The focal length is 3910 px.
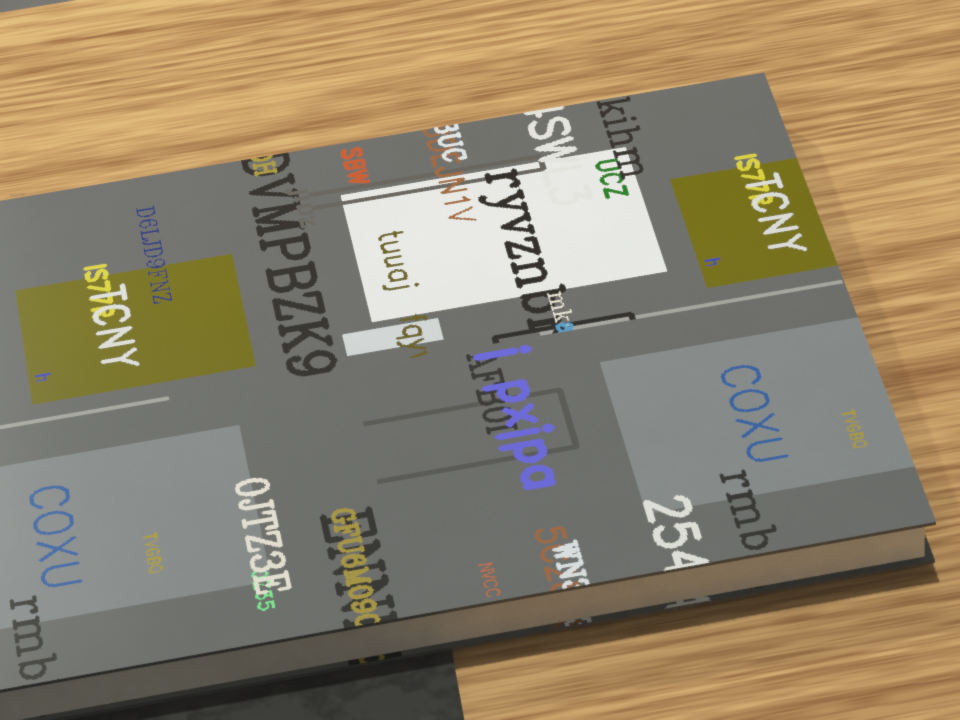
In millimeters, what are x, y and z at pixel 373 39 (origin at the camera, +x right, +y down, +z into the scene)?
(-27, -82, 995)

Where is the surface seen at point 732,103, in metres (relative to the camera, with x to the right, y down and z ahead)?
(0.061, -0.062, 0.946)

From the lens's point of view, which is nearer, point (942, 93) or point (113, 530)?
point (113, 530)

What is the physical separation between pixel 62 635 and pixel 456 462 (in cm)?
9.6

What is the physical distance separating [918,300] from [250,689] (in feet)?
0.622

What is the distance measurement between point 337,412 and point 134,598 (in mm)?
69

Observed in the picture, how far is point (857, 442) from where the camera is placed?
2.820 ft

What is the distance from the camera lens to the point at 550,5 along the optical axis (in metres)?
1.001

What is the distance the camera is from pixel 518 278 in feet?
2.969

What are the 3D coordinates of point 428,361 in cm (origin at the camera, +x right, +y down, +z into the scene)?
(-1.2, 0.0, 88.7)

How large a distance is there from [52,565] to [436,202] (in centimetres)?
14.0

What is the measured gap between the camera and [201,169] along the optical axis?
0.940 meters

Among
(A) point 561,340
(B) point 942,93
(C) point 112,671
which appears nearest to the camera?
(C) point 112,671

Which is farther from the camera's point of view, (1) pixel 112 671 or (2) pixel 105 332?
(2) pixel 105 332

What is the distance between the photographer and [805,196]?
919 mm

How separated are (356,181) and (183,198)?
0.041 metres

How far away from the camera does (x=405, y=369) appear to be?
0.885 meters

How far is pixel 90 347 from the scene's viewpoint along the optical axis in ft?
2.942

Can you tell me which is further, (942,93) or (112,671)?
(942,93)

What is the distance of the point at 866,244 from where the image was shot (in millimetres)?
928

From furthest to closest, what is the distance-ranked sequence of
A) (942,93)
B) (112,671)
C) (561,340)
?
(942,93), (561,340), (112,671)

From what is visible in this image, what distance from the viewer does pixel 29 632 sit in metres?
0.833

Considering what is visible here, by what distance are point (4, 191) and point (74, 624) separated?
0.163m
